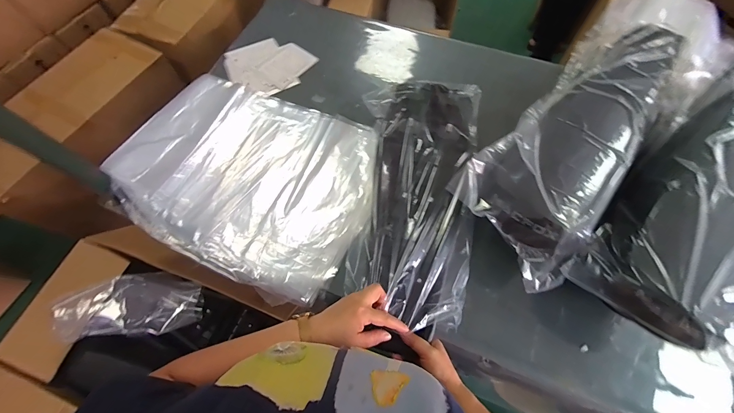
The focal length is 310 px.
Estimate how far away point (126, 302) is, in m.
0.91
